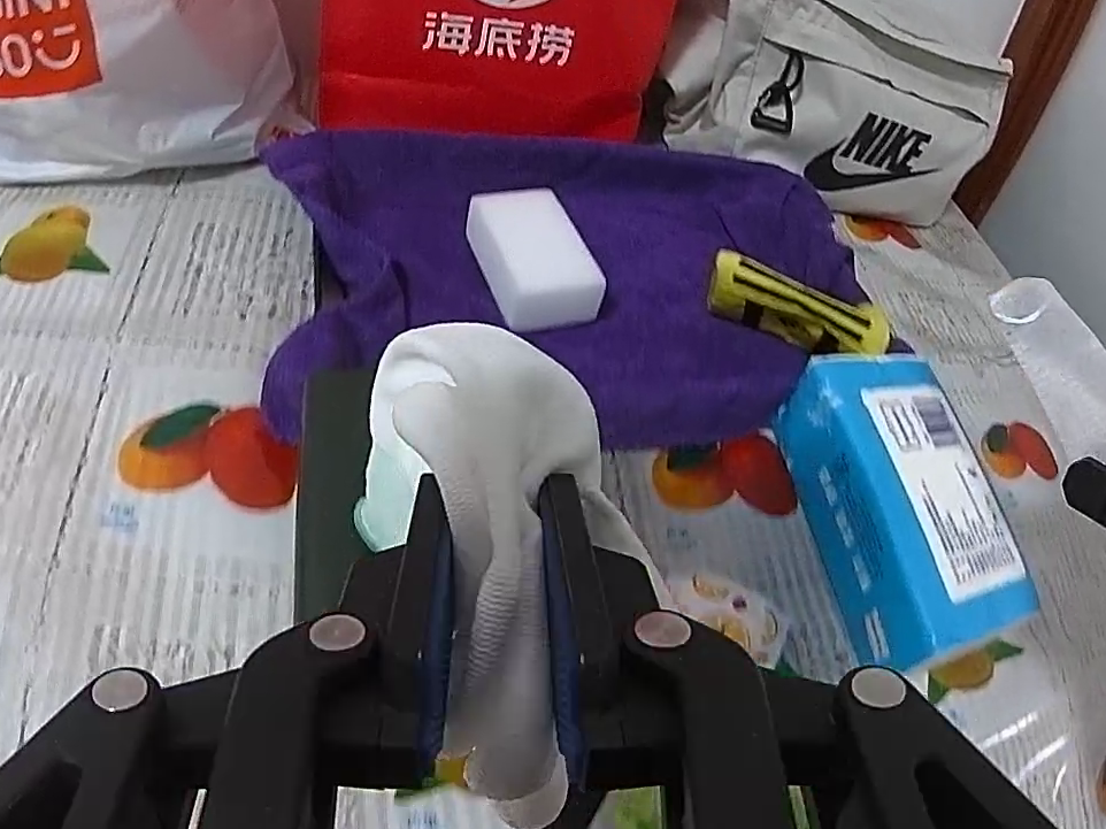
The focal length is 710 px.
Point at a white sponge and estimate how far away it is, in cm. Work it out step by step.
Pixel: (535, 260)
Edges: (485, 280), (581, 237)
Size in pixels = √((581 - 485)² + (280 - 237)²) = 105 px
True size ≈ 5.7 cm
Depth = focal length · true size / size in pixels = 710 · 5.7 / 105 = 38.5 cm
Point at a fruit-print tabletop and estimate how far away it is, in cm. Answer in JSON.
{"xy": [44, 390], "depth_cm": 28.9}
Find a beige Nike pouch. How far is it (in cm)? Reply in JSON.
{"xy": [838, 105], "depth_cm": 46.9}
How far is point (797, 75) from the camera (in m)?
0.46
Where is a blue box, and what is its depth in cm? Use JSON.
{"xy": [908, 507], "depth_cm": 26.5}
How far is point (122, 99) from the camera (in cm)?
34.1
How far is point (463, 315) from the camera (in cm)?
37.0
